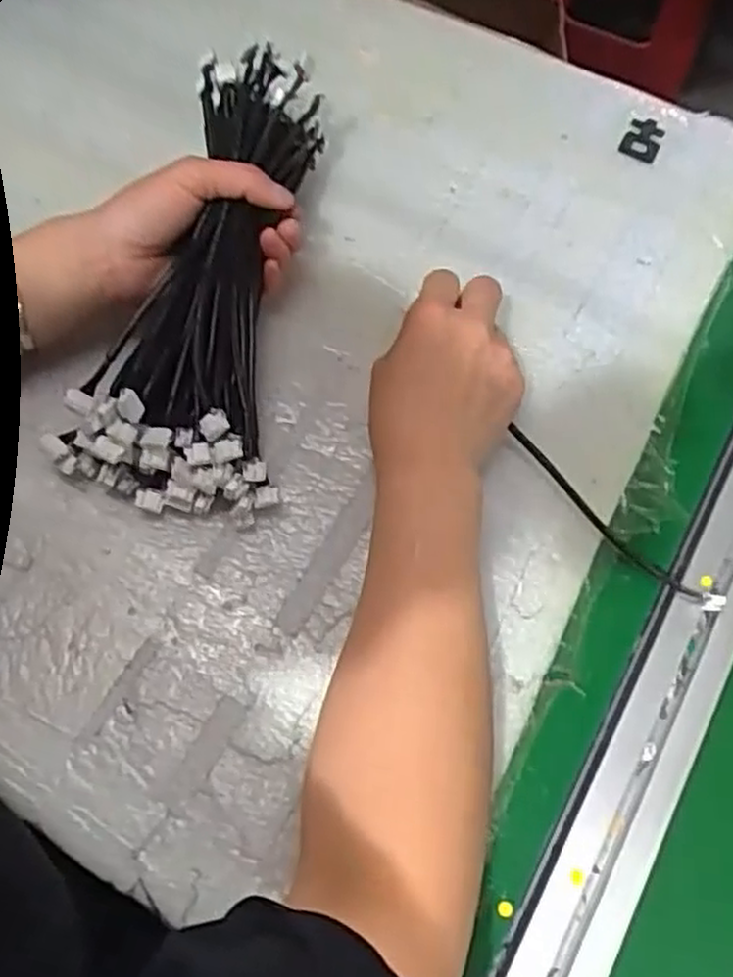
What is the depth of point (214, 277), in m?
0.398
